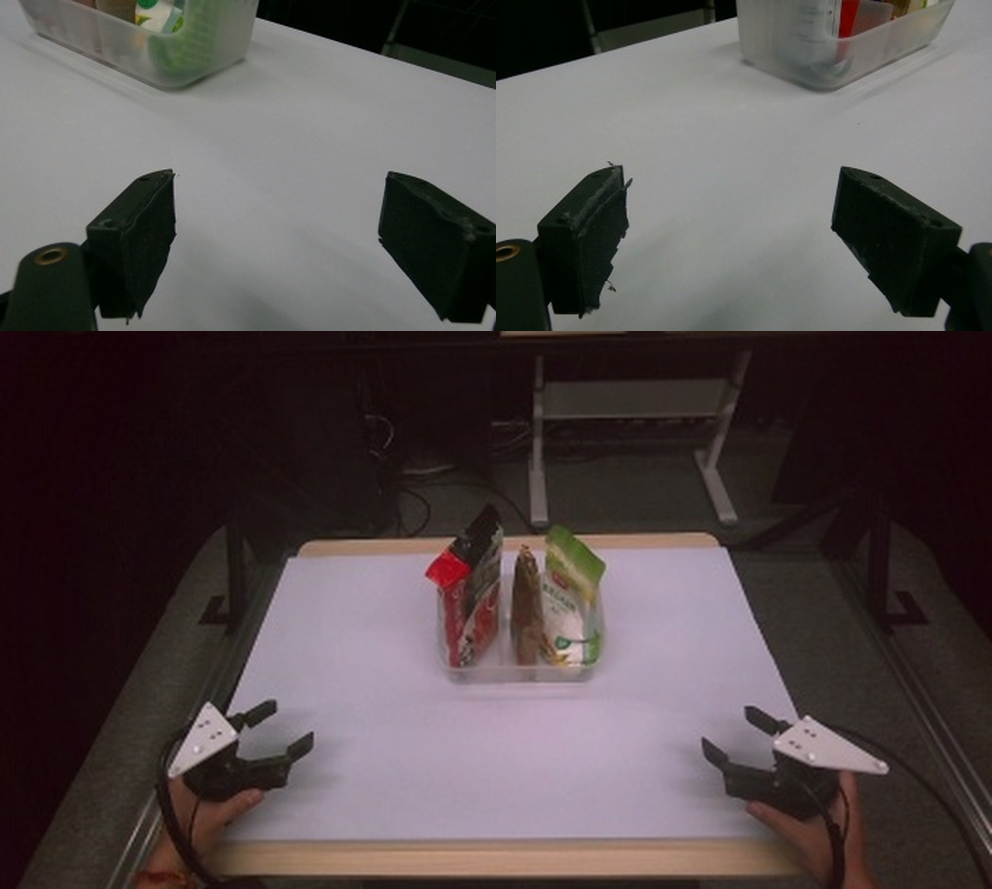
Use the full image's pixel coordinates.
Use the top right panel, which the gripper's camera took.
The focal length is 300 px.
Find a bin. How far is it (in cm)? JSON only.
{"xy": [798, 58], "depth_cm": 27.7}
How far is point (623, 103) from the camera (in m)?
0.289
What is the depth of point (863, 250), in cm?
8.5
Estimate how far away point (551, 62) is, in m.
1.337
